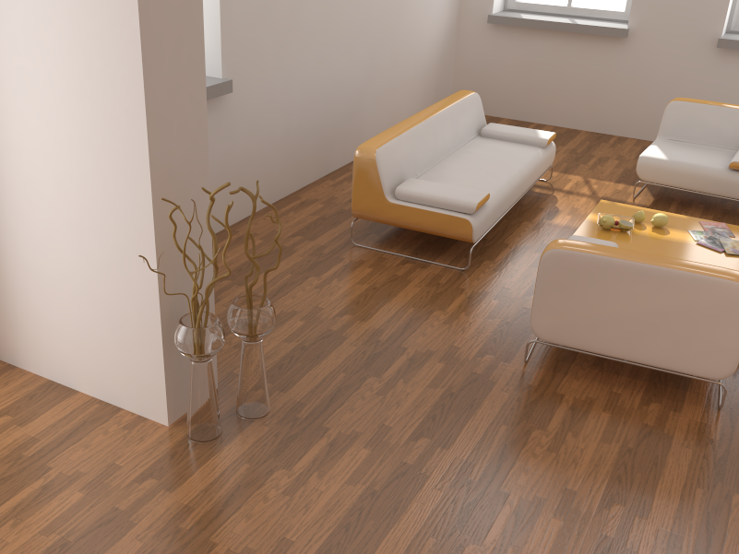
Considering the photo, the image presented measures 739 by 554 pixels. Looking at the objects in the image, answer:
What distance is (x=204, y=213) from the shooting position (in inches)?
131

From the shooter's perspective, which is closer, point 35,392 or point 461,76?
point 35,392

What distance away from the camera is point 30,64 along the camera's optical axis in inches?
120

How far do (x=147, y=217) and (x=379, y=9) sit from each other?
4.27 metres

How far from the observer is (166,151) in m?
3.02

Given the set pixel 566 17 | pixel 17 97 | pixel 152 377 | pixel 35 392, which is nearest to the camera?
pixel 17 97

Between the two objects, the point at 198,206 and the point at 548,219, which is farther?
the point at 548,219

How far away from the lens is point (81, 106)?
2998 mm

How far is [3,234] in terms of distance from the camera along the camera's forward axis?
3487 mm

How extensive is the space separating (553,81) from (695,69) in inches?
50.7

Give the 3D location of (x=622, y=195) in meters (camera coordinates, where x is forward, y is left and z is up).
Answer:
(6.43, -1.96, 0.63)

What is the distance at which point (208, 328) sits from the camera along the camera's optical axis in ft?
10.3

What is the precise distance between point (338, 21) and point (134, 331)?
3.64m

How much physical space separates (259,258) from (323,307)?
0.75 meters

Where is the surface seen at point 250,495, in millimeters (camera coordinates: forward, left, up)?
(3083, 452, -830)

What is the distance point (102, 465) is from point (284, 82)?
10.9 feet

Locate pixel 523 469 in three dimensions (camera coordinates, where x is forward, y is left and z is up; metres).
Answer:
(3.32, -0.62, -0.78)

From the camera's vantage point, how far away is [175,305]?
10.8 ft

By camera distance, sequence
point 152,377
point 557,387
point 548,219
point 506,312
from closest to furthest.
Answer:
point 152,377 → point 557,387 → point 506,312 → point 548,219

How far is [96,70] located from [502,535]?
222 centimetres

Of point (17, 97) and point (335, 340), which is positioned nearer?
point (17, 97)

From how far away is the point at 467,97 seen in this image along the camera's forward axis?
6400 millimetres

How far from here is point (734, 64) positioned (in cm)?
736
